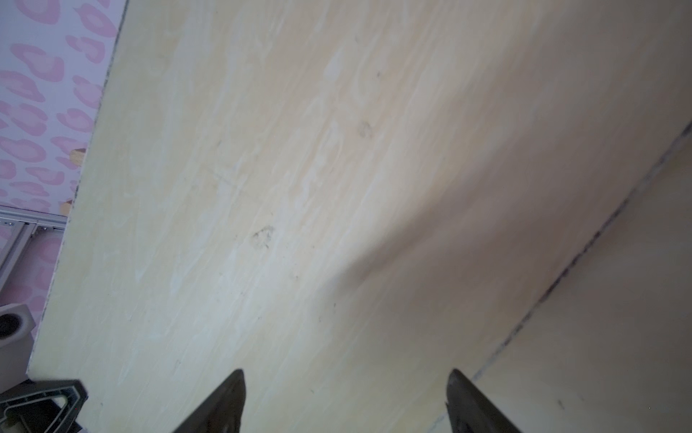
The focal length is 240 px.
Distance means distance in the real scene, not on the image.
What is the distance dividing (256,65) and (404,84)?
0.093m

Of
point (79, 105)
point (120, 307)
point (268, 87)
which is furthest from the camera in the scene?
point (79, 105)

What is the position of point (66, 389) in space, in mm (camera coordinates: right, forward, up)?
(-249, 218, -145)

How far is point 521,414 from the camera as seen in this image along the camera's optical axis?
0.417 feet

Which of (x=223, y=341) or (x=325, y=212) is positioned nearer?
(x=325, y=212)

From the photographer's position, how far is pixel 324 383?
160mm

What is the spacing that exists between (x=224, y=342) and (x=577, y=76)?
0.827ft

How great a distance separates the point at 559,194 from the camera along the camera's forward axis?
0.378 feet

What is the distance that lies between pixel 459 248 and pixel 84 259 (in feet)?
0.977

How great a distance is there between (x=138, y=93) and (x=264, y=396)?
226 millimetres

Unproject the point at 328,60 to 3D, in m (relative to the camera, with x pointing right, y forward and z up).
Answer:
(-0.008, 0.139, 0.084)

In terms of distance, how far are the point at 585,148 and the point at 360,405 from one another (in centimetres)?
17.9

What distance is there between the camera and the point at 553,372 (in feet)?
0.396

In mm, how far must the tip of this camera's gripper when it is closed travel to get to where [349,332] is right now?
58

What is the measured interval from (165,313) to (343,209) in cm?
16.7

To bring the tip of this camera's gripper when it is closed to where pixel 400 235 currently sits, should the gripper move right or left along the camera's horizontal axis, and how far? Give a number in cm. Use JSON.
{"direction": "right", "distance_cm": 3.1}

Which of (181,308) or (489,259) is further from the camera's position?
(181,308)

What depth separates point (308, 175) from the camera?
0.488 ft

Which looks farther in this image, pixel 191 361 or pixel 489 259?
pixel 191 361

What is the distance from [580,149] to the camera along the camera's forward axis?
0.112 m

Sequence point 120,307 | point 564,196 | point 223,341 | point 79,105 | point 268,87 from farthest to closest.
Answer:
point 79,105, point 120,307, point 223,341, point 268,87, point 564,196

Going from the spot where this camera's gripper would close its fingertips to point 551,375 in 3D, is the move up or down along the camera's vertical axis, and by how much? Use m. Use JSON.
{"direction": "down", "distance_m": 0.023}

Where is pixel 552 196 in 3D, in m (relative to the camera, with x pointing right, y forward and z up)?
(0.100, 0.116, 0.009)

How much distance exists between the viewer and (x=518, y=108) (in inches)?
4.59

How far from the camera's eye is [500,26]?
115mm

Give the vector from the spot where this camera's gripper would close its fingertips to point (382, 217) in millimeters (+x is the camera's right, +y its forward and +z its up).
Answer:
(22, 43, 50)

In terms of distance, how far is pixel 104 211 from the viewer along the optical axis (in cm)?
19.8
